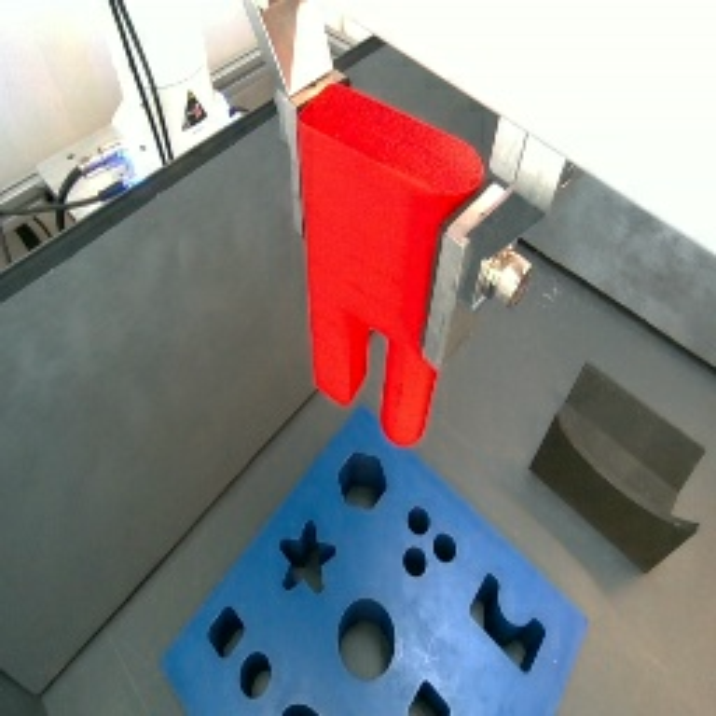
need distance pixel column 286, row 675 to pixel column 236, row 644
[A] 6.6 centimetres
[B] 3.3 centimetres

A

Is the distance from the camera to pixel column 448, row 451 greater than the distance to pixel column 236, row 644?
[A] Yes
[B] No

A

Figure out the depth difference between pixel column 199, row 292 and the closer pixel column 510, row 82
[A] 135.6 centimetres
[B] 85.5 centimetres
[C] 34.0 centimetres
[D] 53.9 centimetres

C

